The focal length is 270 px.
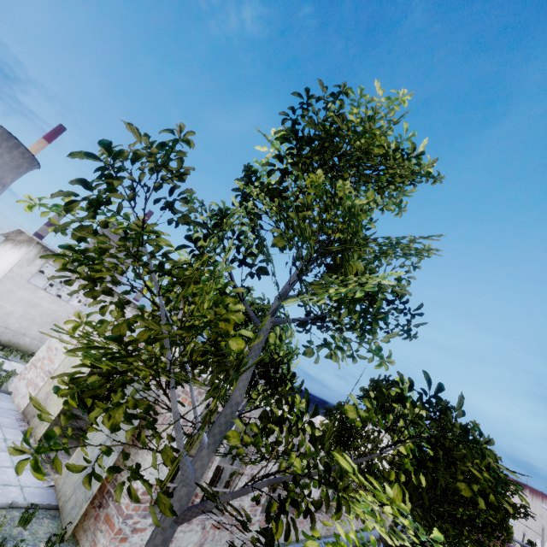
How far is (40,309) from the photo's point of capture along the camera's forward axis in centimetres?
2294

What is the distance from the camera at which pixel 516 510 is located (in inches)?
340

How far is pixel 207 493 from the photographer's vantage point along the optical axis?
2.92m

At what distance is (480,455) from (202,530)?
1086cm

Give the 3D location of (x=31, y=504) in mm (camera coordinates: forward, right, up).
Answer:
(7082, -6274, -5987)

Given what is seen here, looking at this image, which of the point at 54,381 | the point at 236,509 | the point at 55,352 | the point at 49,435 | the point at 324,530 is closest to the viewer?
the point at 49,435

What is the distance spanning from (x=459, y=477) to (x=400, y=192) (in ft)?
18.1

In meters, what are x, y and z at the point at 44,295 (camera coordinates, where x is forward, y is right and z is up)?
(23.02, -19.31, -1.83)

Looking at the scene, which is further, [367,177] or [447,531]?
[447,531]

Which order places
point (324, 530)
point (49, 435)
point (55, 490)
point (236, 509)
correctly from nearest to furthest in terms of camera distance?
point (49, 435)
point (236, 509)
point (55, 490)
point (324, 530)

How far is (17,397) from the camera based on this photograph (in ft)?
44.0

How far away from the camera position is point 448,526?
26.6 feet

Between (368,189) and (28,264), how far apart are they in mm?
26971

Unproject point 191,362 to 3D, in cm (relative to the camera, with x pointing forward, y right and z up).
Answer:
(362, -108, -118)

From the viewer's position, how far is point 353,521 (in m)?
22.1

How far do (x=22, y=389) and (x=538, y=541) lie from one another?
118 metres

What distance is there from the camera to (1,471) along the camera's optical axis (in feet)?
27.5

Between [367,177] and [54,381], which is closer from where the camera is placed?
[367,177]

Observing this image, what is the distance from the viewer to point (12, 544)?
20.7 ft

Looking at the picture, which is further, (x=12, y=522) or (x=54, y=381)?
(x=54, y=381)

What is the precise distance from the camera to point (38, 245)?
22.5 meters

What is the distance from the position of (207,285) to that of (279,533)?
3403 millimetres

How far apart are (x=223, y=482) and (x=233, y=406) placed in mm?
17465
